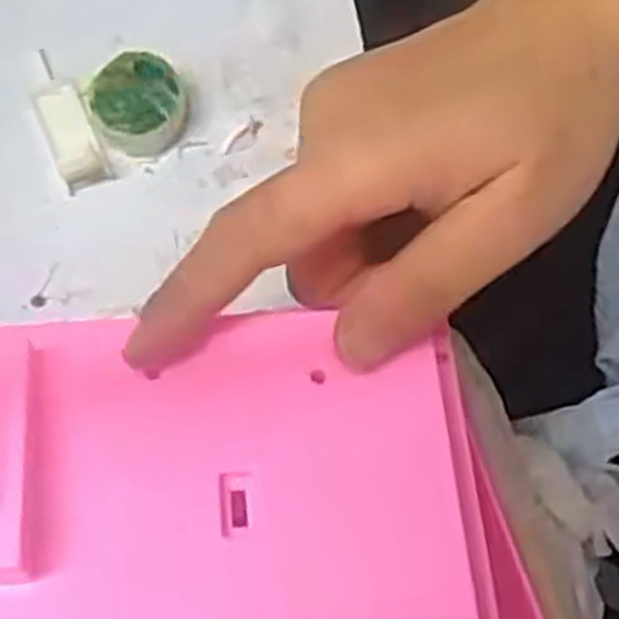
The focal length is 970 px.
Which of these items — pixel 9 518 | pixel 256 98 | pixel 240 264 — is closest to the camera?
pixel 9 518

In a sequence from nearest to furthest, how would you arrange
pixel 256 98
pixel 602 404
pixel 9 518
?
pixel 9 518 < pixel 602 404 < pixel 256 98

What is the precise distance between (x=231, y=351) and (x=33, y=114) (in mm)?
148

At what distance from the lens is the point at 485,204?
0.832 ft

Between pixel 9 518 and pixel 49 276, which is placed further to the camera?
pixel 49 276

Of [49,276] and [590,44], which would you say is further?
[49,276]

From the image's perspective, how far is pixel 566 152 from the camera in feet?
0.834

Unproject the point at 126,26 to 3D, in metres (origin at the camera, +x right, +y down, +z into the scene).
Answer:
(-0.069, -0.106, 0.370)

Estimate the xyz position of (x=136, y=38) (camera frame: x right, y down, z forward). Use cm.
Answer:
(-6.5, -10.1, 36.8)

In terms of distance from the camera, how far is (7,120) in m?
0.355

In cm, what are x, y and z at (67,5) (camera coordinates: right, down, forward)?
(-9.2, -11.4, 37.1)

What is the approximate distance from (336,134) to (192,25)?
144 millimetres

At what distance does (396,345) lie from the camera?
0.260 metres

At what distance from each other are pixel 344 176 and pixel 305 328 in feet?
0.147

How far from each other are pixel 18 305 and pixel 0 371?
9.5 centimetres

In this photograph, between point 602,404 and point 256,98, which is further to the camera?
point 256,98

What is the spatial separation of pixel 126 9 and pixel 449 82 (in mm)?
167

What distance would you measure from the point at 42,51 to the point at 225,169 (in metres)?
0.083

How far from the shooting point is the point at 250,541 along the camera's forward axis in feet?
0.782

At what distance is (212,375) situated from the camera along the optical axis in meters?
0.256

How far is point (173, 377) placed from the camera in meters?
0.255

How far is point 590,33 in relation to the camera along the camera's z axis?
0.863 ft

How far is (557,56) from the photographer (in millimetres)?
258
